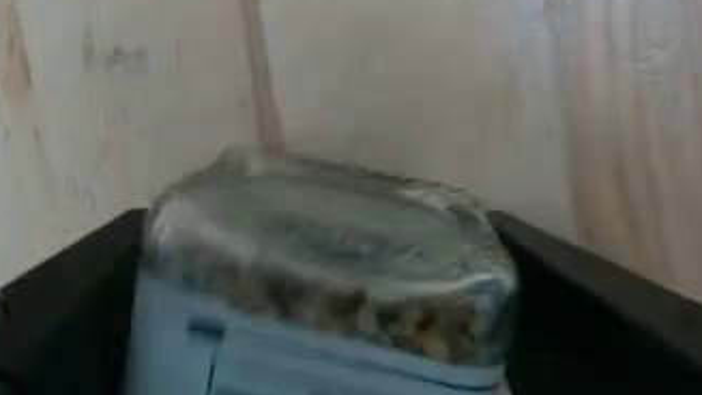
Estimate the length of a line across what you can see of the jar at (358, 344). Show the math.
True size ≈ 4.1 cm
Endpoints: (135, 319), (503, 361)
Size in the image = √((503 − 135)² + (361 − 319)²) = 370 px
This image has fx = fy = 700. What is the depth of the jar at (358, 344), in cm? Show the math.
Depth = focal length × true size ÷ size in the image = 700 × 4.1 ÷ 370 = 7.8 cm
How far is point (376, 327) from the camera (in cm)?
7.4
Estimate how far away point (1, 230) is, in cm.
13.0
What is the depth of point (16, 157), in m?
0.13
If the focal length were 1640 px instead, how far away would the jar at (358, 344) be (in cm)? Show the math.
Depth = focal length × true size ÷ size in the image = 1640 × 4.1 ÷ 370 = 18.2 cm
